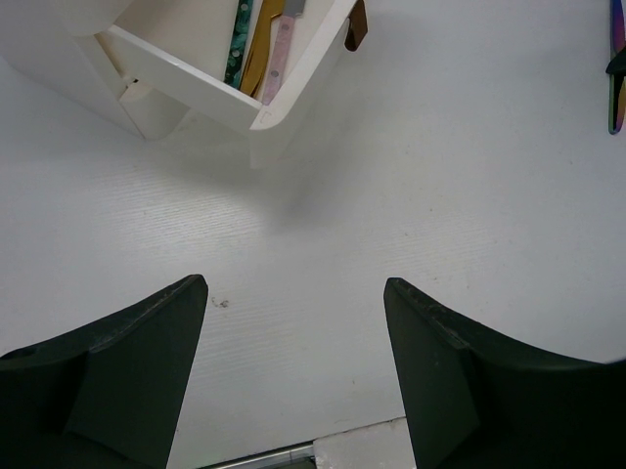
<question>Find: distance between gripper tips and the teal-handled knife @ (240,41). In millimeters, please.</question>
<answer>254</answer>
